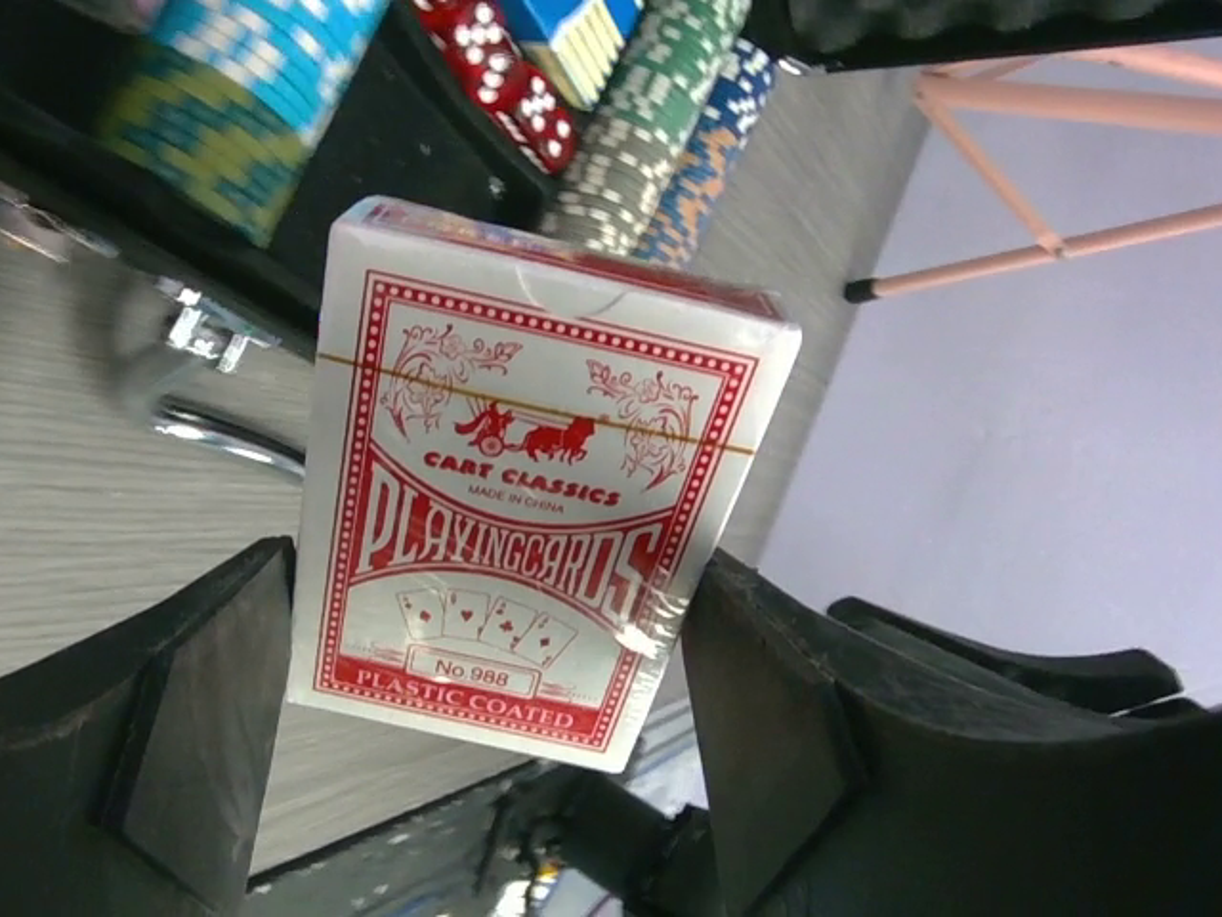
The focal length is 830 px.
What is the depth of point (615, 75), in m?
0.285
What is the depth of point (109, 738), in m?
0.078
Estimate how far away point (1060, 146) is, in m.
0.681
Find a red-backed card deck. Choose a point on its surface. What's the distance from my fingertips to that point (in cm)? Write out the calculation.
Where the fingertips would meet: pixel (478, 562), depth ≈ 14.9 cm
Red-backed card deck: pixel (548, 377), depth ≈ 11.1 cm
Forward = object depth − fingertip depth = 11.1 − 14.9 = -3.8 cm
Right of the fingertips ≈ 1.0 cm
Down from the fingertips ≈ -3.0 cm
Distance = √(forward² + right² + down²) = √((-3.8)² + 1.0² + (-3.0)²) = 4.9 cm
